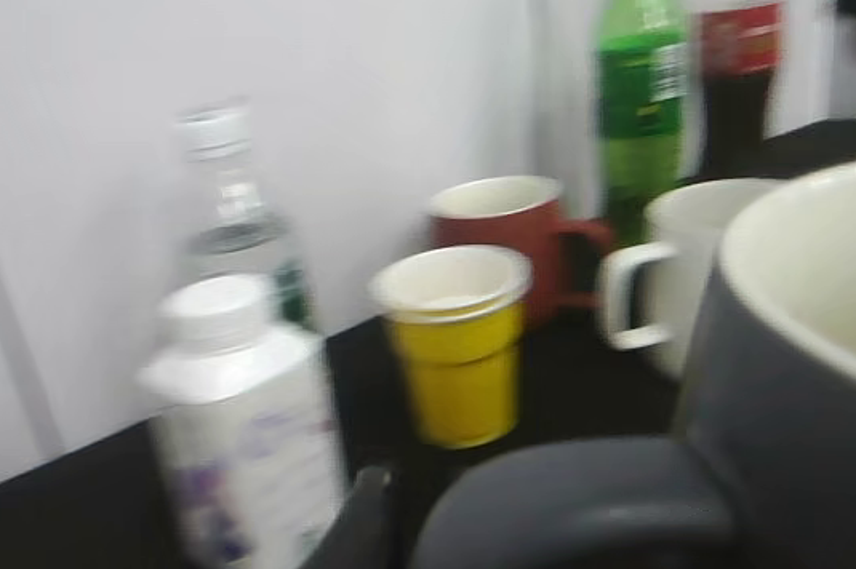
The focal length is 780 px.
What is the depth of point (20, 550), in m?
0.370
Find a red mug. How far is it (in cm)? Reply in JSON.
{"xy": [517, 213], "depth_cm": 46.5}
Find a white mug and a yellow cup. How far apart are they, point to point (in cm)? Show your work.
White mug: pixel (687, 221), depth ≈ 40.9 cm
Yellow cup: pixel (453, 301), depth ≈ 38.1 cm
Gap across the image ≈ 12.9 cm
Depth gap = 40.9 - 38.1 = 2.8 cm
Total distance = √(gap across the image² + depth gap²) = √(12.9² + 2.8²) = 13.2 cm
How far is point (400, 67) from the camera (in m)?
0.527
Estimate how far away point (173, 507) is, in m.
0.380
